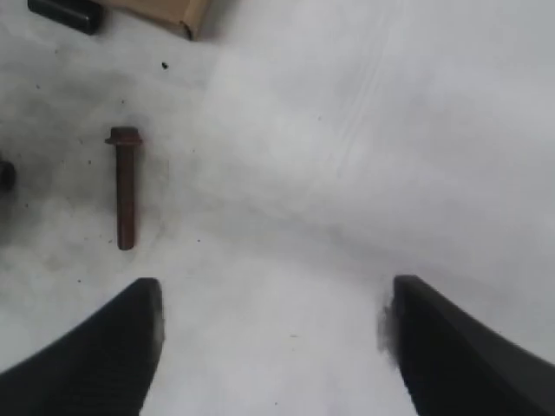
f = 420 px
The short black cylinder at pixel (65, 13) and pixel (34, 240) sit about 0.132 meters from each other.
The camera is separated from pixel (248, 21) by 0.253 meters.
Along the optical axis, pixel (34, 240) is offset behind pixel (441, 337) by 0.167 meters.
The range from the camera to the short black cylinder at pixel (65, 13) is 0.229 meters.
